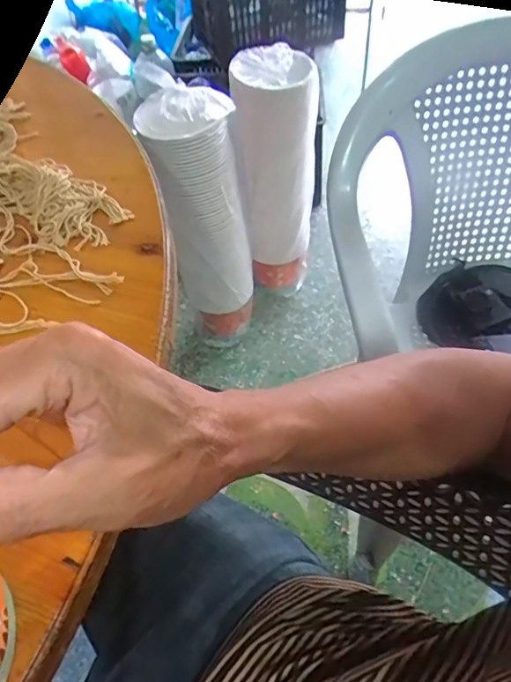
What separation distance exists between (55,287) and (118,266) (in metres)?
0.056

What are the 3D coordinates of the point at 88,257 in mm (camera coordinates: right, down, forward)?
(-149, -75, 460)

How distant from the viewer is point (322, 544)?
3.388ft

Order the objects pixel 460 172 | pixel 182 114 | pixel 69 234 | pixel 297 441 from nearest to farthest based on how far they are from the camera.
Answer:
pixel 297 441 < pixel 69 234 < pixel 460 172 < pixel 182 114

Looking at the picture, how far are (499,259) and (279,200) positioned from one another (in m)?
0.468

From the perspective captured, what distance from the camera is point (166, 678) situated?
415 millimetres

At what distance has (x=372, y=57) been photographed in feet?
6.445

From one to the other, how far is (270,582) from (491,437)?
9.82 inches

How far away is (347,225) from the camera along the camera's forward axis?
66.0 cm

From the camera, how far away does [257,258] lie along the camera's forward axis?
4.184 feet

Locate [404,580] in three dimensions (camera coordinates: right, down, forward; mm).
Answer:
(284, 455, 979)

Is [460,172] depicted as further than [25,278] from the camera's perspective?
Yes

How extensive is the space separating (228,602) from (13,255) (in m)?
0.361

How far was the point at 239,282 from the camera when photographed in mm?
1151

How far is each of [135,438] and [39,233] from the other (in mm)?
361

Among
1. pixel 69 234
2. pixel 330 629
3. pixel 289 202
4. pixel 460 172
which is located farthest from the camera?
pixel 289 202

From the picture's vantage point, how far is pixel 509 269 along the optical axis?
0.891 meters

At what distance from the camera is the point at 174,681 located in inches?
16.26

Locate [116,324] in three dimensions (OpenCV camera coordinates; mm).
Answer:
(-112, -13, 415)

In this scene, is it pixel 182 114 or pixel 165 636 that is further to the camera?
pixel 182 114

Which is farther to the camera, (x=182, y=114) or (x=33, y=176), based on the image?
(x=182, y=114)

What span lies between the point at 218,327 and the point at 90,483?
1121 mm

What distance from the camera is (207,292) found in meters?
1.156
